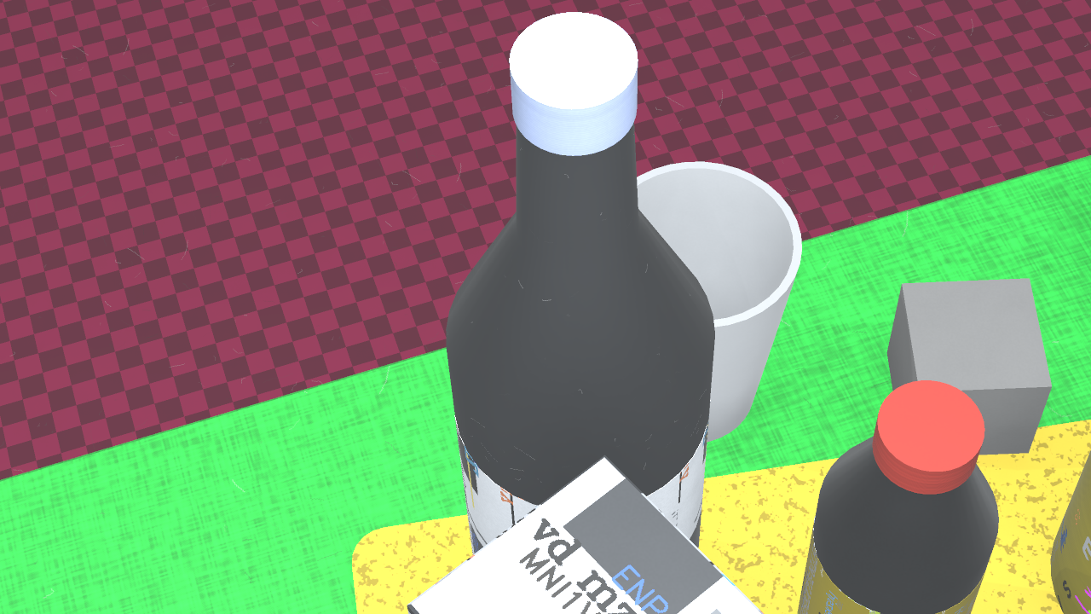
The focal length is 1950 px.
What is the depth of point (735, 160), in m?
1.909
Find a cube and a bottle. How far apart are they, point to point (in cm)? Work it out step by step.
Cube: at (977, 352), depth ≈ 70.5 cm
Bottle: at (578, 304), depth ≈ 50.3 cm
Difference across the image ≈ 14.9 cm
Depth difference = 70.5 - 50.3 = 20.2 cm
Straight-line distance = √(difference across the image² + depth difference²) = √(14.9² + 20.2²) = 25.1 cm
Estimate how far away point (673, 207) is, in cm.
71.3
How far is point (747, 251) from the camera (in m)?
0.720
